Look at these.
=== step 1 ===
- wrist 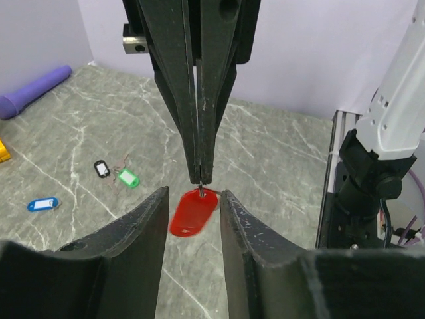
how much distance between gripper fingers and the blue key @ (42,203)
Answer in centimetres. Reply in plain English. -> Close to 42.5 cm.
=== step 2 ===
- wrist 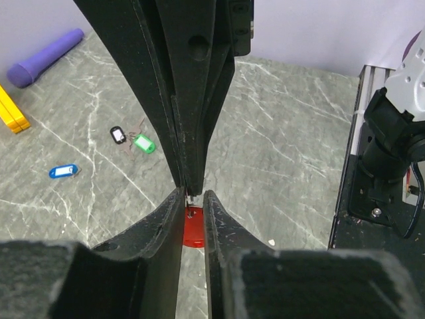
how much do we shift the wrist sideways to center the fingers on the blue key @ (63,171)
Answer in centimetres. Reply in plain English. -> Close to 23.9 cm left.
